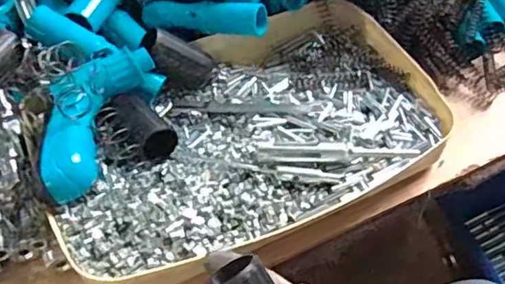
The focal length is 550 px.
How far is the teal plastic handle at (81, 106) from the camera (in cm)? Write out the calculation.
Opposite edges: (144, 47), (45, 189)
Physical size ≈ 13.4 cm
Apparent size = sqrt((144 - 45)^2 + (189 - 47)^2) = 173 px
Distance = focal length * physical size / apparent size = 550 * 13.4 / 173 = 42.6 cm
